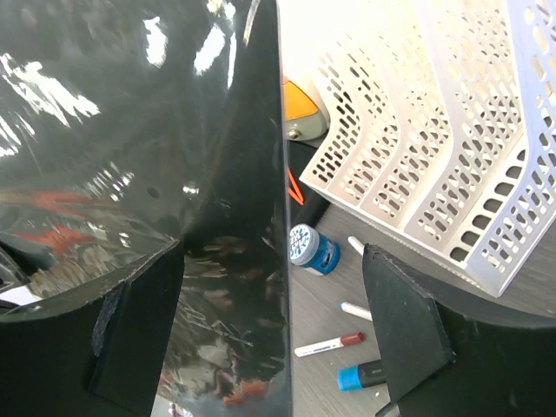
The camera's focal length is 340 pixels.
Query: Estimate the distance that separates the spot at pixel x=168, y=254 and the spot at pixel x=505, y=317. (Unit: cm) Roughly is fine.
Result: 10 centimeters
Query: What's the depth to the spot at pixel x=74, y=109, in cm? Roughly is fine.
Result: 13 centimeters
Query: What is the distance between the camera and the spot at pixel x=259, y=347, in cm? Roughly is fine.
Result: 16 centimeters
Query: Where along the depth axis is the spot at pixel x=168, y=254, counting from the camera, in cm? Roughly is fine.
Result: 13 centimeters
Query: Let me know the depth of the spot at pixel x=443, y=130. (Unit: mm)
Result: 489 millimeters
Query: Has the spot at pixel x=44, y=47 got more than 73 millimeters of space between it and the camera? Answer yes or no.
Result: yes
